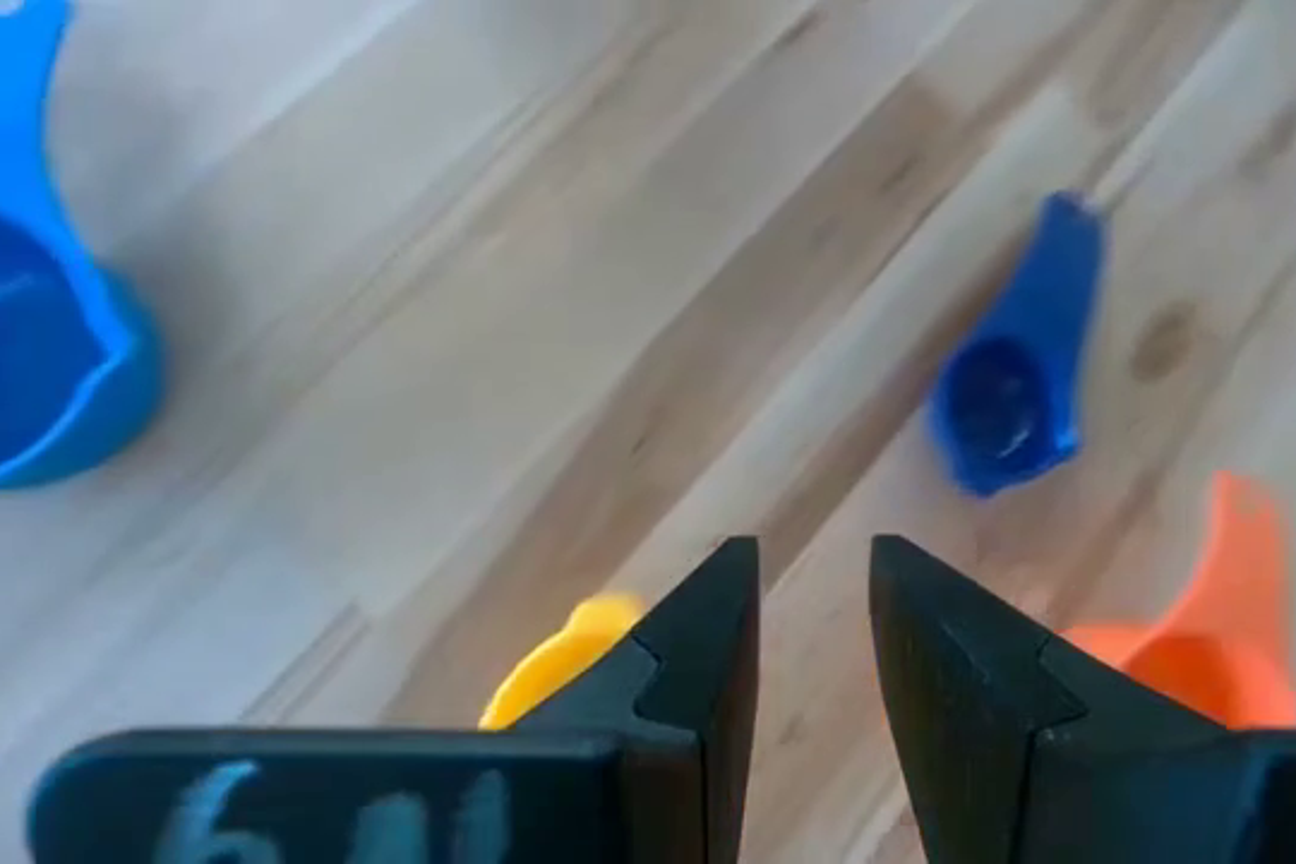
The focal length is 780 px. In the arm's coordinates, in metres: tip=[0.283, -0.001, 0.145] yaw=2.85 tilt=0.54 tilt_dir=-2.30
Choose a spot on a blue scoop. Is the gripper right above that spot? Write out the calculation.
Blue scoop: at (1023, 361)
Where the gripper would land: (668, 559)
Offset right in the picture ≈ 0.127 m
Offset up in the picture ≈ 0.071 m
Picture right, in the arm's axes = (cos(yaw), sin(yaw)) = (cos(2.85), sin(2.85)) = (-0.958, 0.287)
Picture up, in the arm's axes = (-sin(yaw), cos(yaw)) = (-0.287, -0.958)
Move = offset right × picture right + offset up × picture up = 0.127 × (-0.958, 0.287) + 0.071 × (-0.287, -0.958) = (-0.142, -0.032) m
New position = tip + move = (0.283, -0.001) + (-0.142, -0.032) = (0.141, -0.033) m
Length of the move = √((-0.142)² + (-0.032)²) = 0.146 m
Lined up (within 0.02 m)? 0.146 ≥ 0.02, so no
